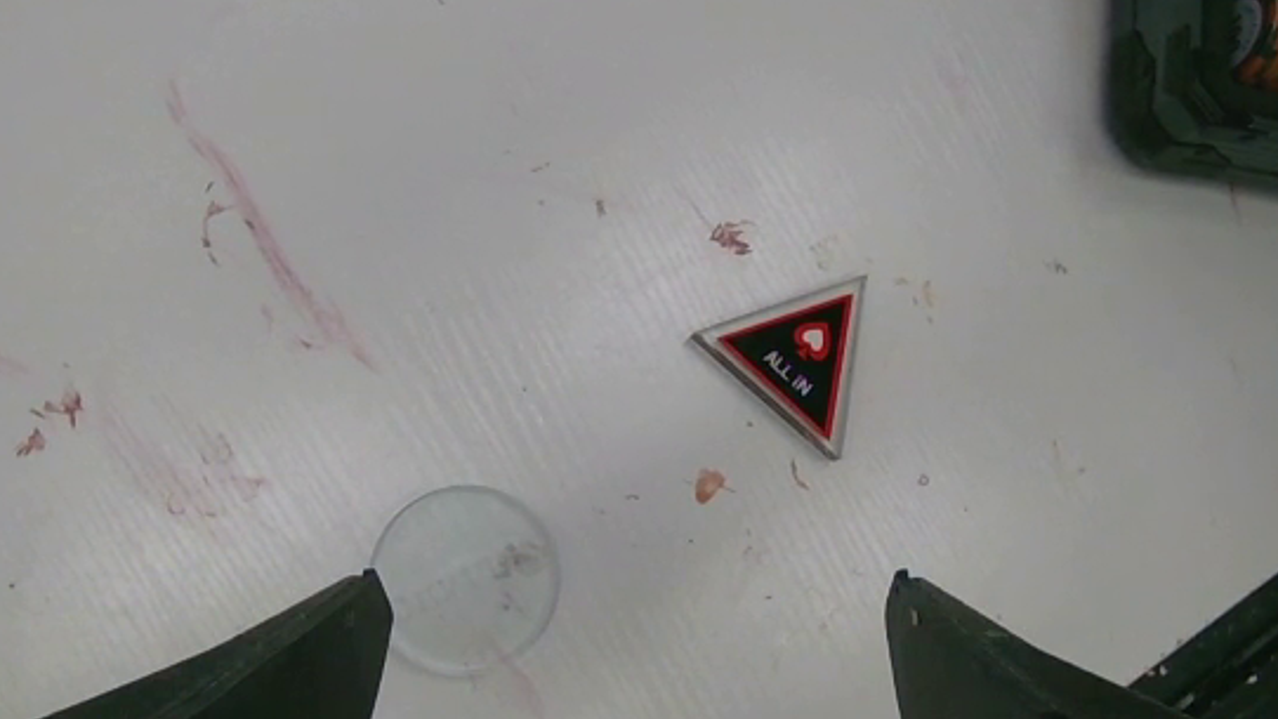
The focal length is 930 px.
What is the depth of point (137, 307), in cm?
29.3
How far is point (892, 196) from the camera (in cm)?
35.5
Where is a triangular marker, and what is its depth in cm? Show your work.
Location: (791, 350)
Edges: (702, 347), (849, 367)
Size in the image = √((849 − 702)² + (367 − 347)²) = 148 px
Real size ≈ 5.6 cm
Depth = focal length × real size ÷ size in the image = 930 × 5.6 ÷ 148 = 35.2 cm
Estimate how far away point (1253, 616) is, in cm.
38.9
